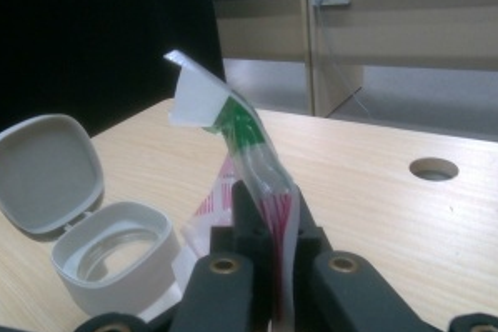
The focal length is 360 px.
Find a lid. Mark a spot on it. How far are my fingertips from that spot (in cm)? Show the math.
Where the fingertips would meet: at (256, 201), depth ~ 11.2 cm
Lid: at (40, 172), depth ~ 24.9 cm
Ahead = object depth - fingertip depth = 24.9 - 11.2 = 13.7 cm
Right of the fingertips ~ -13.8 cm
Down from the fingertips ~ -1.2 cm
Total distance = sqrt(ahead**2 + right**2 + down**2) = sqrt(13.7**2 + (-13.8)**2 + (-1.2)**2) = 19.5 cm
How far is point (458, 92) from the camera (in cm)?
205.9
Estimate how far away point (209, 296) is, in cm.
6.2
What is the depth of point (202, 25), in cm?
142.1
